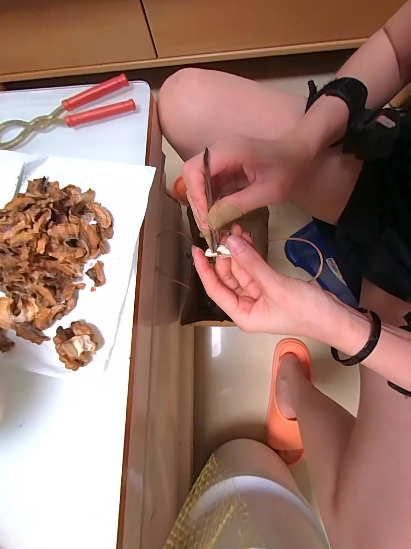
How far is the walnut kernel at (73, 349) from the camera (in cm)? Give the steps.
Opposite edges: (59, 326), (80, 367)
True size ≈ 3.6 cm
Size in pixels = √((80 - 59)² + (367 - 326)²) = 46 px
Focal length ≈ 230 px
Distance from the camera = focal length × true size / size in pixels = 230 × 3.6 / 46 = 18.0 cm
